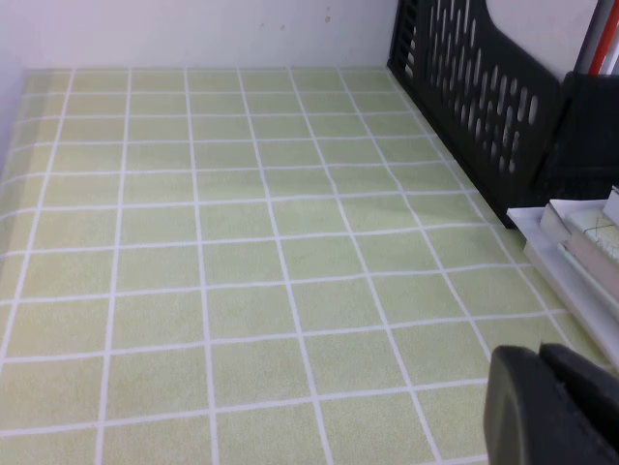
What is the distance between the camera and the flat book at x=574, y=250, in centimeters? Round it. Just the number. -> 33
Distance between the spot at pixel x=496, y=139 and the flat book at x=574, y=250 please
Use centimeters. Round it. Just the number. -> 12
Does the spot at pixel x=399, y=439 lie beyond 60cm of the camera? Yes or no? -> No
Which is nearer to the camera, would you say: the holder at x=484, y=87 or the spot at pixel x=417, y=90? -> holder at x=484, y=87
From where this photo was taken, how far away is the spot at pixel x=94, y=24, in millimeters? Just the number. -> 537
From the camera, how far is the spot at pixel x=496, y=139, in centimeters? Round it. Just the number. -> 42
